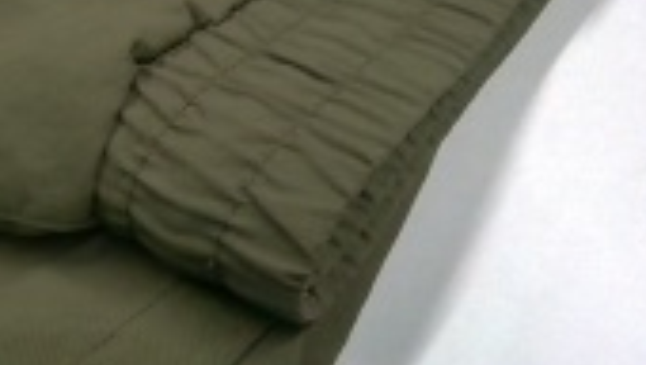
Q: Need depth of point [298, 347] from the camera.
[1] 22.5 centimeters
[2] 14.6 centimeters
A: [2] 14.6 centimeters
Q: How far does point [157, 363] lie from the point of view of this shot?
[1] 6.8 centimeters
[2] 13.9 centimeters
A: [2] 13.9 centimeters
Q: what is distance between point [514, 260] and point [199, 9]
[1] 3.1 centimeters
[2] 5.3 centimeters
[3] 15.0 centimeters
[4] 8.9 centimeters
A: [4] 8.9 centimeters
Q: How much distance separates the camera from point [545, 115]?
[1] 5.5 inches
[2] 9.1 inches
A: [2] 9.1 inches
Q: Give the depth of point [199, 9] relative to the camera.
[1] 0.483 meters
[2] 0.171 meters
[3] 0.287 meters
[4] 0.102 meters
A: [2] 0.171 meters
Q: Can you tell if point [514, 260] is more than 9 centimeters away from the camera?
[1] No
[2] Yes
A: [2] Yes
